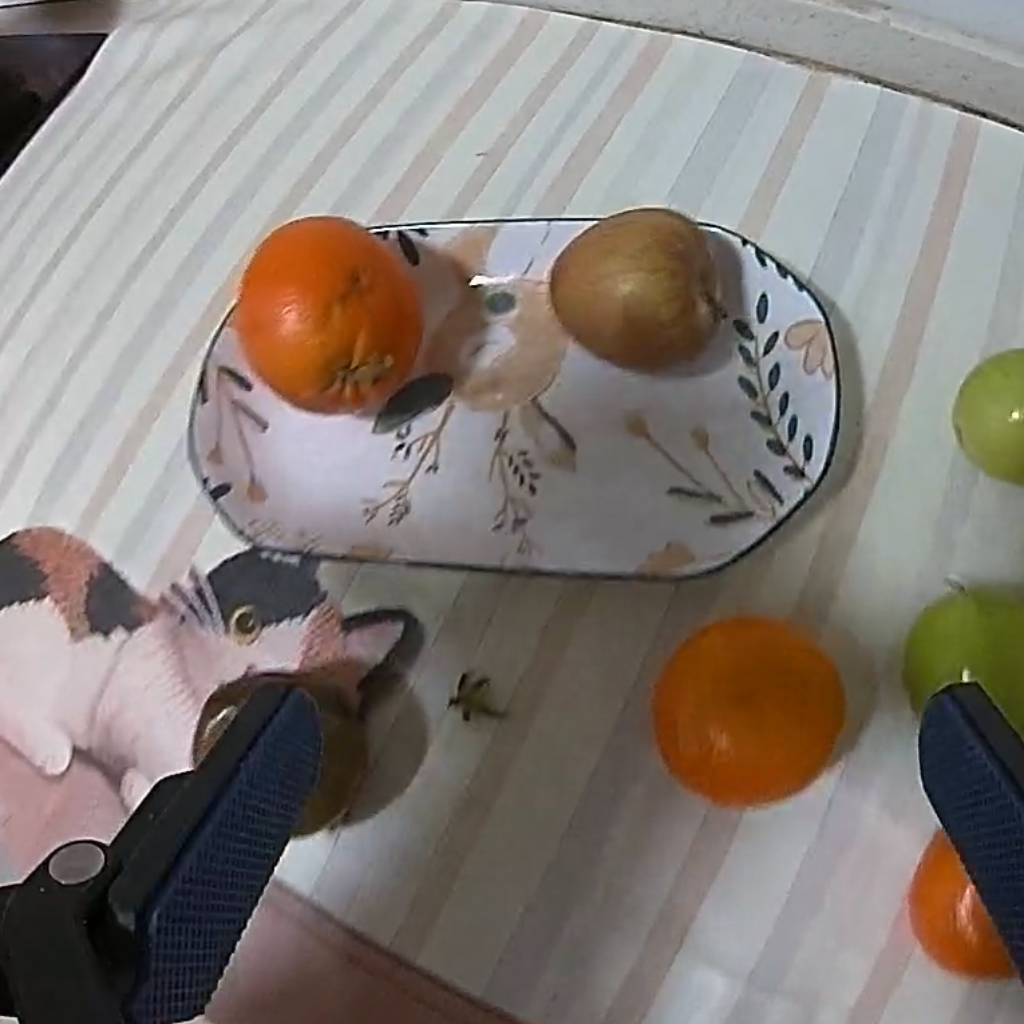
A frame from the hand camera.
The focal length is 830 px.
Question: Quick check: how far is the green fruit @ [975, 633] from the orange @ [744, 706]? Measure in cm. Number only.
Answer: 8

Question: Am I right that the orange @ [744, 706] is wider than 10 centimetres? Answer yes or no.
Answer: No

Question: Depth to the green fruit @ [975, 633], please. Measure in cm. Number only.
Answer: 25

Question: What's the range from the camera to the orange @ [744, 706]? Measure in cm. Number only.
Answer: 25

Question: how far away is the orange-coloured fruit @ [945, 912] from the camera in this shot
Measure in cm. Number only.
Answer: 23

